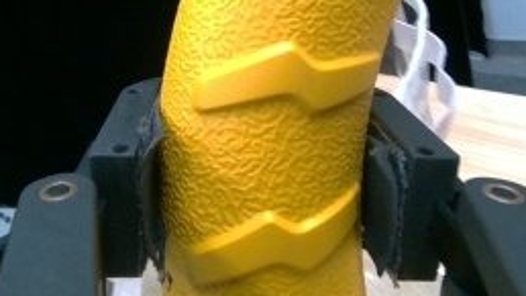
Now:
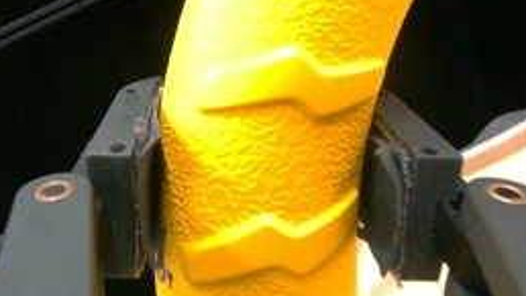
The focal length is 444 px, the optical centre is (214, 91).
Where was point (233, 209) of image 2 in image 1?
moved
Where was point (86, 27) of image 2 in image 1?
out of view
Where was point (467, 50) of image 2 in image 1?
hidden
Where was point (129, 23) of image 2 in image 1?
out of view
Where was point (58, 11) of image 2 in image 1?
out of view
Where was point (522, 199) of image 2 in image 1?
on the gripper
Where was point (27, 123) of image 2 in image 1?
out of view
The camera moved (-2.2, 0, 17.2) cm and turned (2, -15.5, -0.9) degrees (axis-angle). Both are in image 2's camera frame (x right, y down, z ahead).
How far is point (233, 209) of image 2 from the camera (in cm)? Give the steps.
In image 1: it moved, so can't triangulate
Depth ≈ 7.8 cm
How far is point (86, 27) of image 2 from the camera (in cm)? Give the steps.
In image 1: out of view, so can't triangulate
Depth ≈ 103.5 cm
